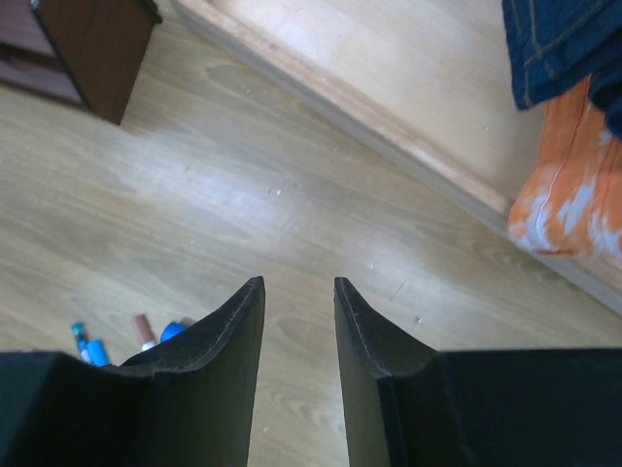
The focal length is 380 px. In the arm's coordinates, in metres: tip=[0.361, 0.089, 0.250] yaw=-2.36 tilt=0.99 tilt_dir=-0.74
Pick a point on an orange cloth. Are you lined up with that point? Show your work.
Orange cloth: at (567, 211)
Spot straight below the gripper: (326, 282)
Gap right in the image ≈ 0.164 m
Gap up in the image ≈ 0.043 m
Image right, in the arm's axes = (cos(yaw), sin(yaw)) = (cos(-2.36), sin(-2.36)) = (-0.710, -0.704)
Image up, in the arm's axes = (-sin(yaw), cos(yaw)) = (0.704, -0.710)
Move = gap right × image right + gap up × image up = 0.164 × (-0.710, -0.704) + 0.043 × (0.704, -0.710) = (-0.086, -0.146) m
New position = tip + move = (0.361, 0.089) + (-0.086, -0.146) = (0.275, -0.057) m
Distance to move = √((-0.086)² + (-0.146)²) = 0.169 m
Lined up (within 0.02 m)? 0.169 ≥ 0.02, so no
